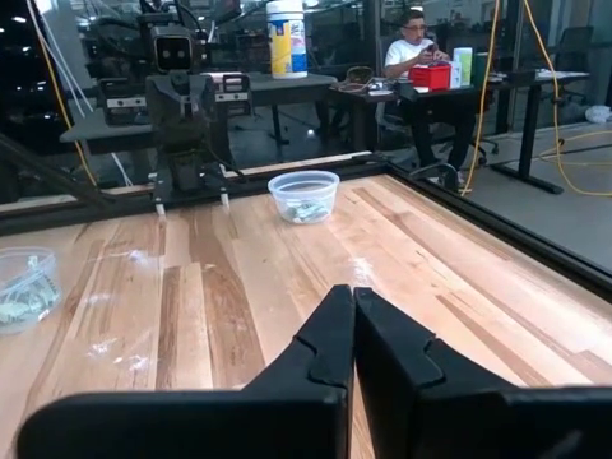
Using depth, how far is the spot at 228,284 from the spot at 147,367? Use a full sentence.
Measured point to point, the spot at 228,284 and the spot at 147,367 are 5.4 inches apart.
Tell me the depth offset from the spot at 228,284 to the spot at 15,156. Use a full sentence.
From the camera, the spot at 15,156 is more distant than the spot at 228,284 by 7.2 inches.
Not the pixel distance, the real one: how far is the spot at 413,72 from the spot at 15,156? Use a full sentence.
Measured point to point, the spot at 413,72 and the spot at 15,156 are 95.3 inches apart.
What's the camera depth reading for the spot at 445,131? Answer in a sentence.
The camera's distance to the spot at 445,131 comes out to 122.6 inches.
